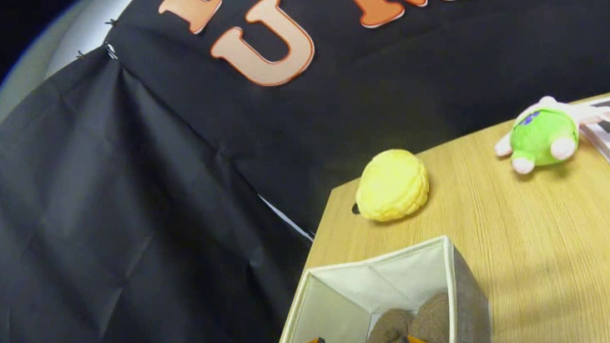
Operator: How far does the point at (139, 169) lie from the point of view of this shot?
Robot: approximately 32.9in
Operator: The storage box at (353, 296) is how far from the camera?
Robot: approximately 13.0in
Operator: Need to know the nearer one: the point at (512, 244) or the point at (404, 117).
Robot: the point at (512, 244)
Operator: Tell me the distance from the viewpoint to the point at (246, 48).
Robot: approximately 30.3in
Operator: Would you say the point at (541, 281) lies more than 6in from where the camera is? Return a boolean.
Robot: true
